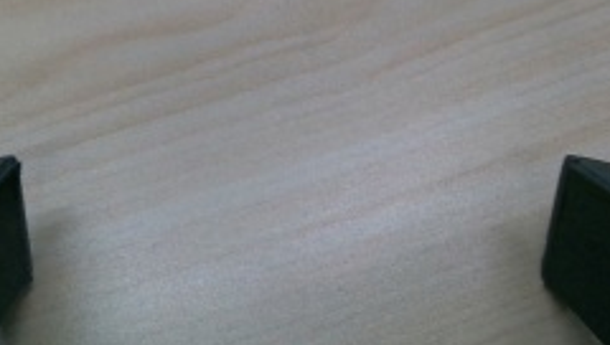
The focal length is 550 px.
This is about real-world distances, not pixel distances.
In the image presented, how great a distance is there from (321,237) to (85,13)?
7.3 centimetres

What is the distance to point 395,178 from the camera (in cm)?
11.3

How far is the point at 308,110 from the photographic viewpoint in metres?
0.116

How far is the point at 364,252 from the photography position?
10.6 centimetres

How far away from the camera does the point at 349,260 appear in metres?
0.105

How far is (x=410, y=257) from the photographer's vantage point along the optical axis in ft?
0.351

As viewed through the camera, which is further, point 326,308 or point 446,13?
point 446,13

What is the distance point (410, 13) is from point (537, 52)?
0.029 meters

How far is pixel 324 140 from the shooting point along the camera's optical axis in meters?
0.114

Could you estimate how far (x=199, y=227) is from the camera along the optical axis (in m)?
0.104

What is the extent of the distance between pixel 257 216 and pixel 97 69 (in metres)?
0.048

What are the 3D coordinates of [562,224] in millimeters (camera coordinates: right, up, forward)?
(39, -8, 91)

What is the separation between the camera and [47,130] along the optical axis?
4.22 inches

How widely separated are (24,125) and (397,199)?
0.252ft

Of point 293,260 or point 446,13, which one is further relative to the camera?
point 446,13

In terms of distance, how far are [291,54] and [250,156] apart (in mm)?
26

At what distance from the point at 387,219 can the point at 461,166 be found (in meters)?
0.019

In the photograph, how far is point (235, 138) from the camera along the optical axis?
11.1 centimetres

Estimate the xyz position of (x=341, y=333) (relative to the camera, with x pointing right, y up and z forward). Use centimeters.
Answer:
(0.6, -2.8, 10.0)

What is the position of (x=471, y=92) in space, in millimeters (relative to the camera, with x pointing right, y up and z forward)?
(35, 17, 122)
